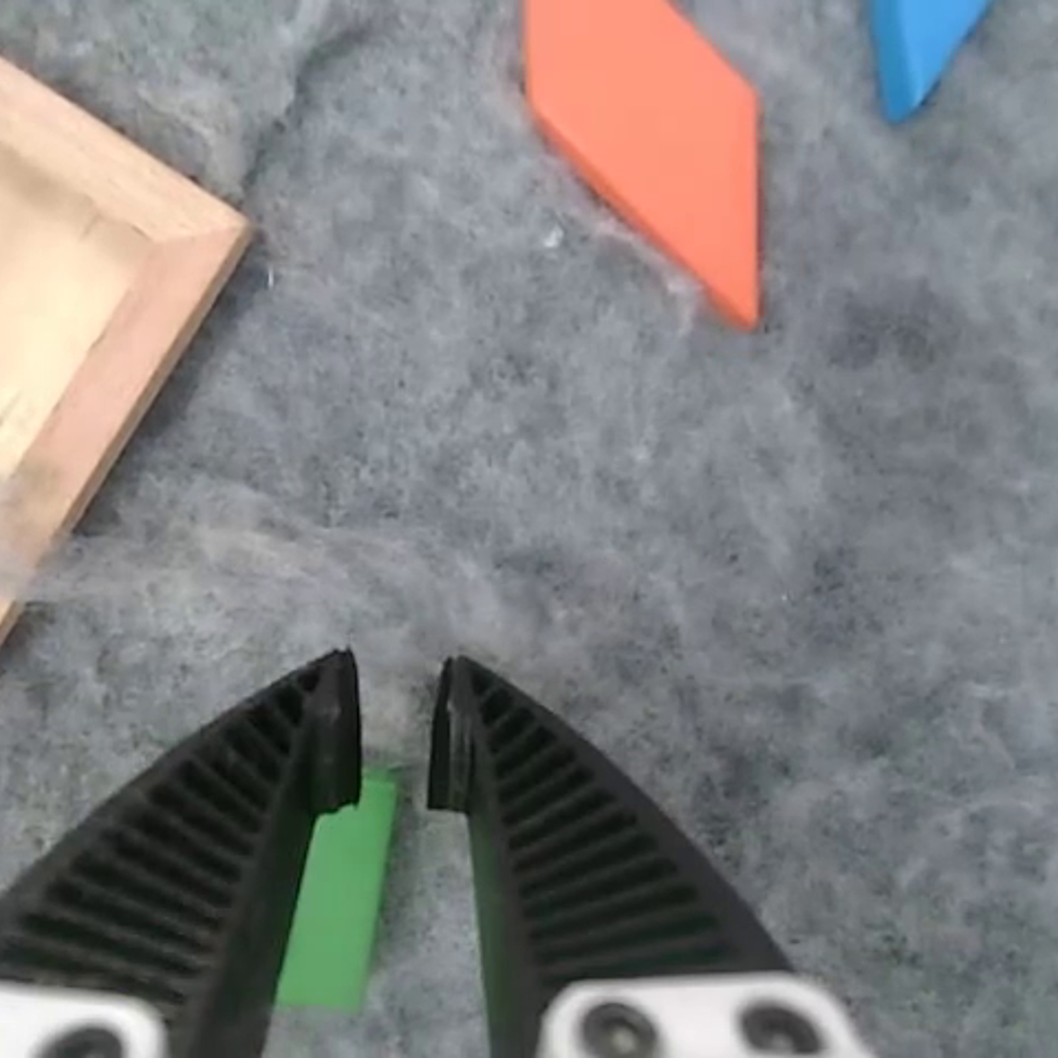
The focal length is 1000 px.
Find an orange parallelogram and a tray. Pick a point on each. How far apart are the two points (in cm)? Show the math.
Orange parallelogram: at (644, 131), depth ≈ 15.3 cm
Tray: at (126, 309), depth ≈ 14.5 cm
Offset across the image ≈ 8.2 cm
Depth offset = 15.3 − 14.5 = 0.8 cm
Total distance = √(offset across the image² + depth offset²) = √(8.2² + 0.8²) = 8.2 cm
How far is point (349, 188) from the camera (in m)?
0.155
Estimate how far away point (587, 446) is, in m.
0.161
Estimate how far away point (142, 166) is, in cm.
14.7
